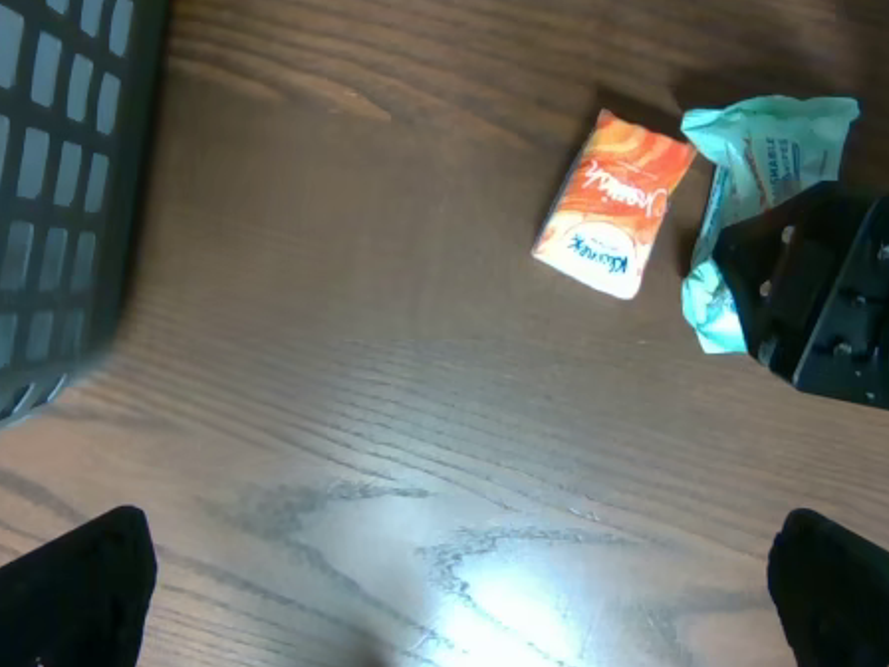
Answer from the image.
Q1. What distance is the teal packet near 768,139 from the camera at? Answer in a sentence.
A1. Along the camera's viewing axis, the teal packet near 768,139 is 0.286 m out.

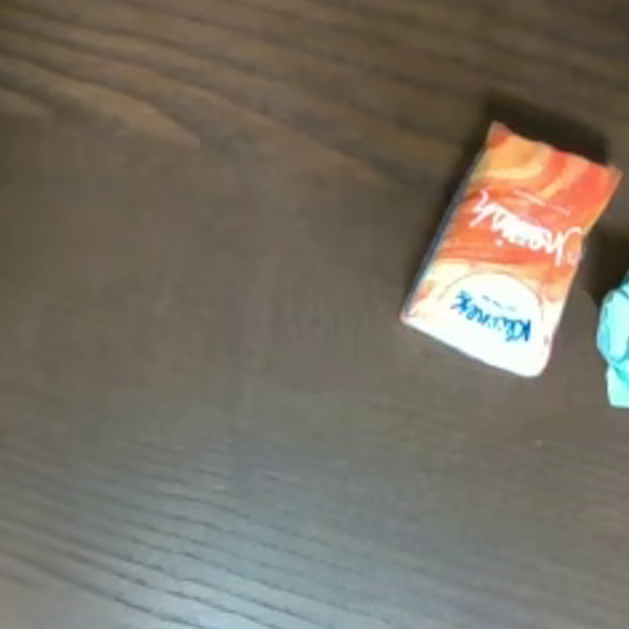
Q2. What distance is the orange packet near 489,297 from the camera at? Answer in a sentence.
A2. Along the camera's viewing axis, the orange packet near 489,297 is 0.286 m out.

